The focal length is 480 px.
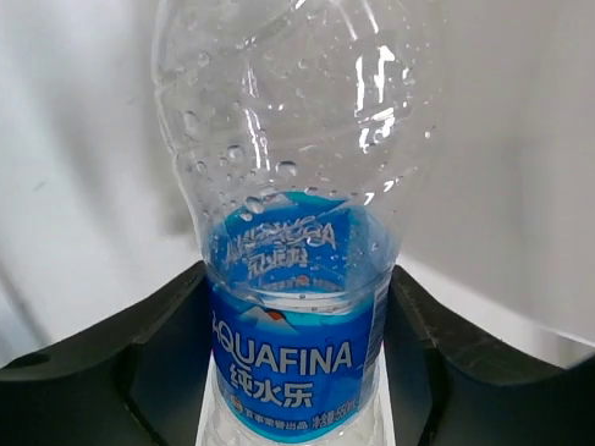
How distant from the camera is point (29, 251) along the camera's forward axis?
0.349m

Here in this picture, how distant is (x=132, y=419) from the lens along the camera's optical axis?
0.084 m

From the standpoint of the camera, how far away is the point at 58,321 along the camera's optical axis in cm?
37.0

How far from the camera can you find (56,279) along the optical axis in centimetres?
36.3

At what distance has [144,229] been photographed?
0.394m

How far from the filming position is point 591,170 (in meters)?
0.321

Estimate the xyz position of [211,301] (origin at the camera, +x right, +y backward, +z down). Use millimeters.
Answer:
(-22, -123, 20)

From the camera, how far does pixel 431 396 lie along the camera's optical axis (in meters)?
0.076

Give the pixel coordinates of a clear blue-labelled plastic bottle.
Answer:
[290,227]

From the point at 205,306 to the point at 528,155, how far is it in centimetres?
30.5

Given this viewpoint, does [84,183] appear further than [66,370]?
Yes

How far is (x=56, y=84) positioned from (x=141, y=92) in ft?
0.188

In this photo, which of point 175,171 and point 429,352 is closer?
point 429,352

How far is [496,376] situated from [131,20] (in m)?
0.366

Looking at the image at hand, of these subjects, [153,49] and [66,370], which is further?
[153,49]

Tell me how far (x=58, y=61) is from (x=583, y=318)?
0.382m

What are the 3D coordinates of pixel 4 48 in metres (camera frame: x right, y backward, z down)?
(-0.190, -0.315, -0.114)

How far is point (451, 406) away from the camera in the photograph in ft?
0.212
